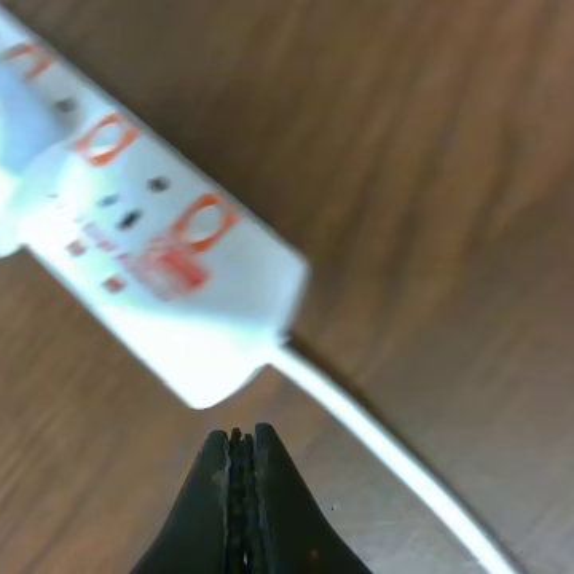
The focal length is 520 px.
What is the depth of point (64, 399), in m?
0.225
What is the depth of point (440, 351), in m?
0.187
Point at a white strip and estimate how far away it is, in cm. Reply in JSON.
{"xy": [290, 364], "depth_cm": 19.0}
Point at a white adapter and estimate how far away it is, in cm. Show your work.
Pixel: (55, 177)
Edges: (159, 376), (276, 235)
Size in pixels = sqrt((276 - 159)^2 + (376 - 235)^2) = 183 px
Physical size ≈ 6.6 cm
Distance = focal length * physical size / size in pixels = 520 * 6.6 / 183 = 18.8 cm
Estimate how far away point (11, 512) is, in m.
0.227
